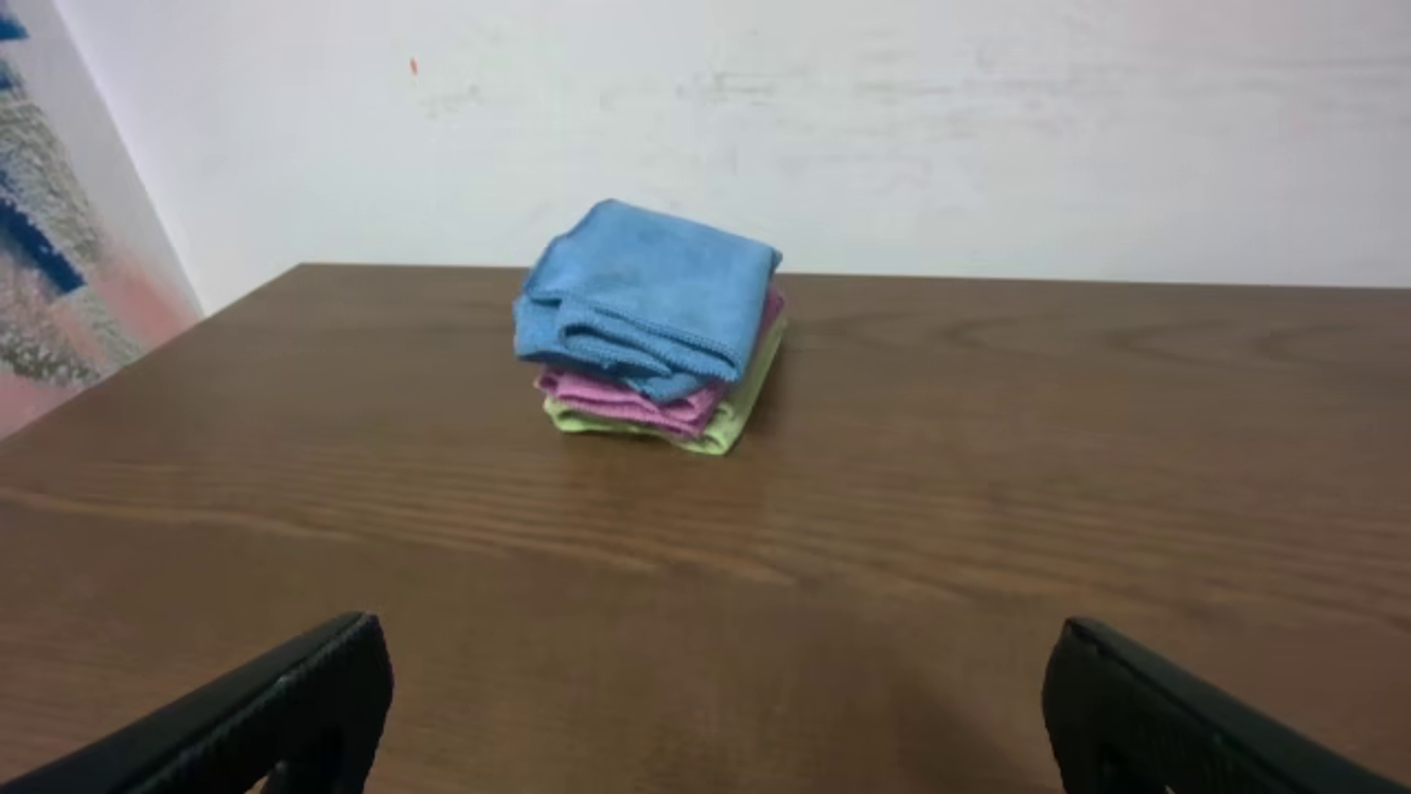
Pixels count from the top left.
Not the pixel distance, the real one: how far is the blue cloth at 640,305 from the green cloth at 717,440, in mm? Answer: ~86 millimetres
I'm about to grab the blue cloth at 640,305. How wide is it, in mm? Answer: ~127 millimetres
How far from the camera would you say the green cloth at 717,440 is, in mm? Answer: ~401 millimetres
